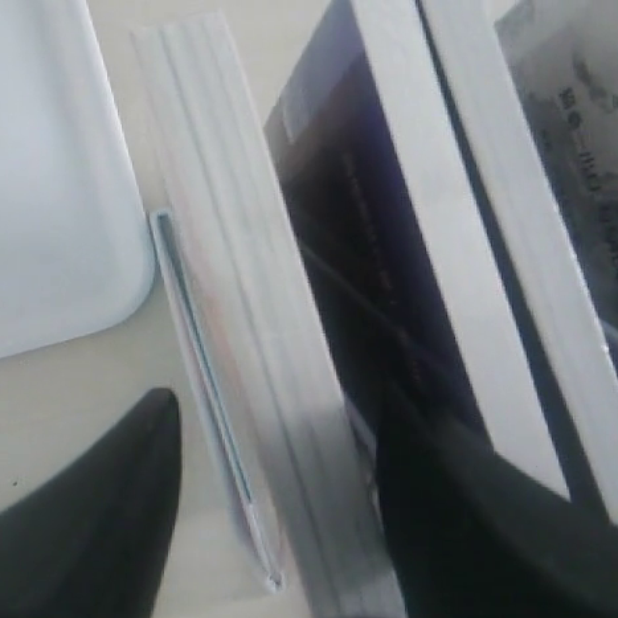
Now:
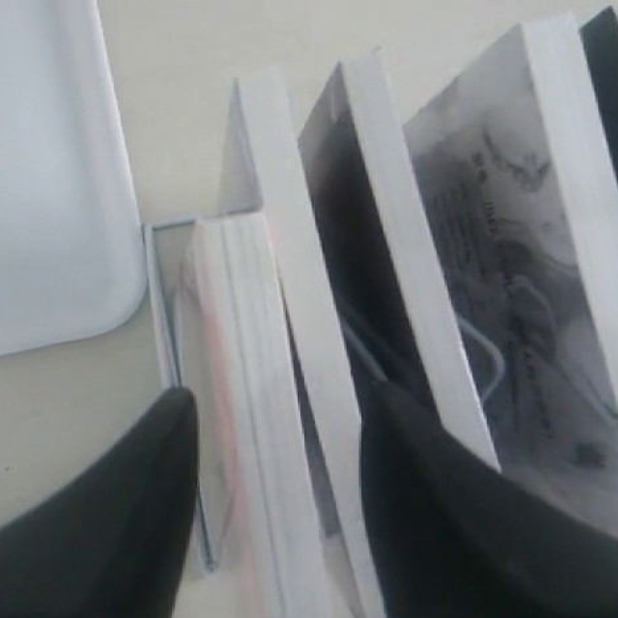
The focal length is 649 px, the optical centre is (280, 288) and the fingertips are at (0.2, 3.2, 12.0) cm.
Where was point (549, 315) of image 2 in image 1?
out of view
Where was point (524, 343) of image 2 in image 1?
out of view
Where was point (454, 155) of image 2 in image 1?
[532, 93]
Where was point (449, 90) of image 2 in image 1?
[521, 8]
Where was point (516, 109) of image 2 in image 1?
out of view
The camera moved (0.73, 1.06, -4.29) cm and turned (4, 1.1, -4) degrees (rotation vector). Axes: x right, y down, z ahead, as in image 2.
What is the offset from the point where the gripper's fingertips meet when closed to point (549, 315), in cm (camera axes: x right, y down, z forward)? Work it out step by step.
Match in image 1: out of view, so can't triangulate
Depth by eye: about 18.5 cm
Right of the camera = (x - centre x) * depth / focal length = (549 - 280) * 18.5 / 649 = 7.7 cm
Down from the camera = (y - centre y) * depth / focal length = (315 - 288) * 18.5 / 649 = 0.8 cm
From the fingertips = (right, down, depth) - fingertips = (7.7, 0.8, 18.5) - (0.2, 3.2, 12.0) = (7.5, -2.4, 6.5) cm
Is that point where the fingertips would close? no
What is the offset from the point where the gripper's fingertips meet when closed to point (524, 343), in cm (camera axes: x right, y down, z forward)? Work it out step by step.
Match in image 1: out of view, so can't triangulate
Depth by eye: about 19.7 cm
Right of the camera = (x - centre x) * depth / focal length = (524 - 280) * 19.7 / 649 = 7.4 cm
Down from the camera = (y - centre y) * depth / focal length = (343 - 288) * 19.7 / 649 = 1.7 cm
From the fingertips = (right, down, depth) - fingertips = (7.4, 1.7, 19.7) - (0.2, 3.2, 12.0) = (7.2, -1.5, 7.7) cm
Is that point where the fingertips would close? no
